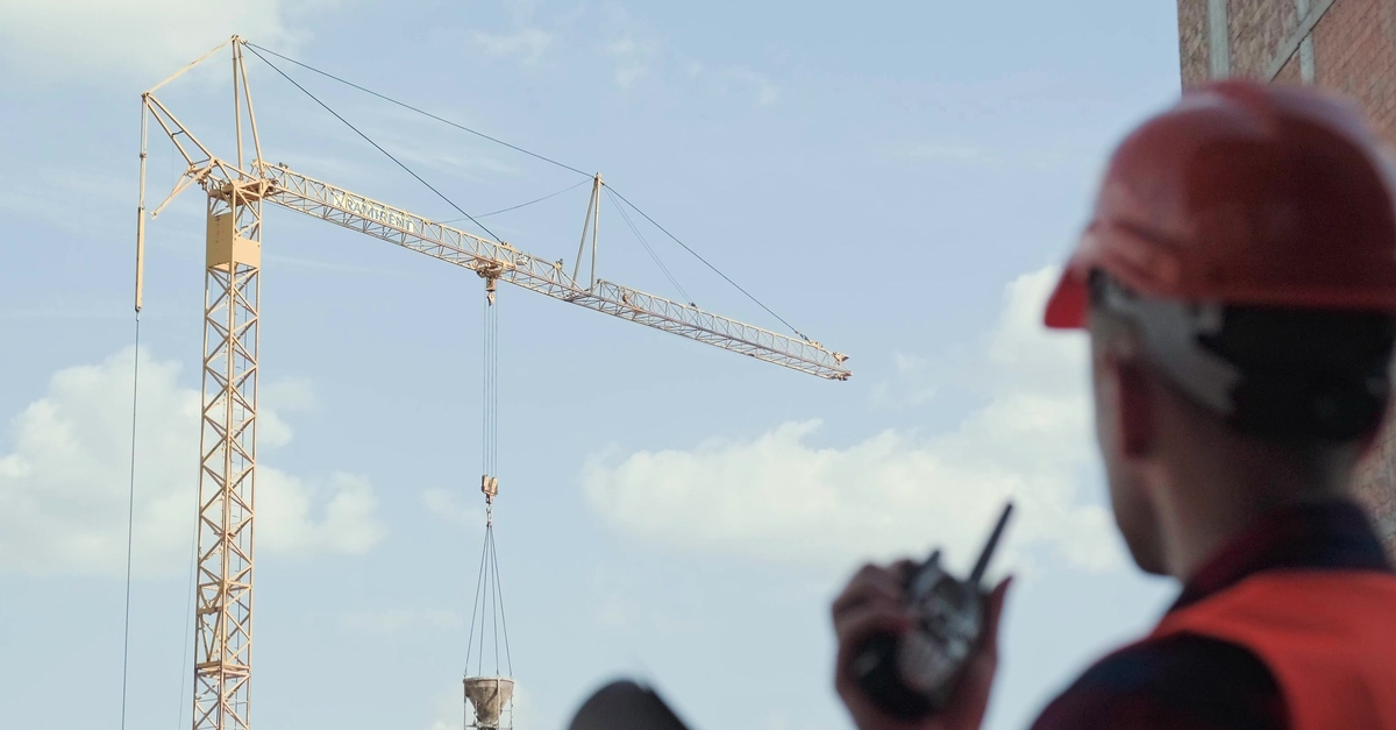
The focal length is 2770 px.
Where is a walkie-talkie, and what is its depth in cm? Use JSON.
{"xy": [931, 639], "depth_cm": 205.7}
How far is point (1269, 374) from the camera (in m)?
1.98
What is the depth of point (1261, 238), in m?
1.96
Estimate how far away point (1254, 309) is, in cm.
197.1
